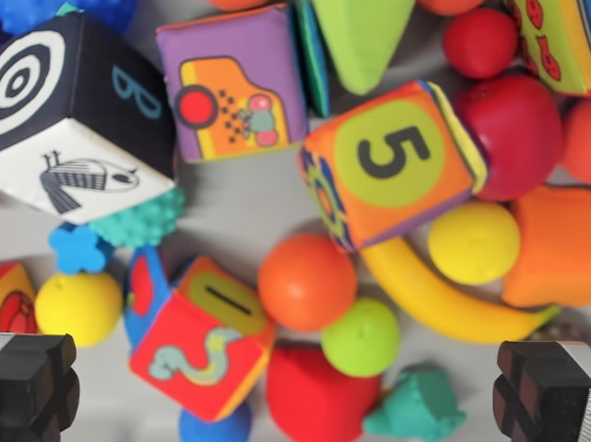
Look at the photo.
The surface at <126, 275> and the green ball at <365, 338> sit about 195 mm from each other.
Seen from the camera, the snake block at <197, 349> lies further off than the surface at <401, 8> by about 80 mm.
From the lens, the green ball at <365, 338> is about 389 mm away.
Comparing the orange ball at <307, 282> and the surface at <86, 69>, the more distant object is the orange ball at <307, 282>.
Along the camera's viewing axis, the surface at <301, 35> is 296 mm out.
